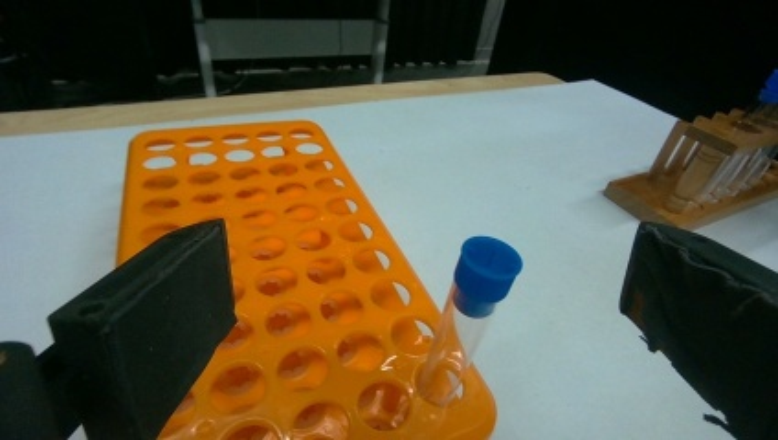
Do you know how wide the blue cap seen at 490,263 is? 15 mm
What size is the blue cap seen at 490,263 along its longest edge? 22 mm
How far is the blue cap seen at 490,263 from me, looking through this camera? 106 mm
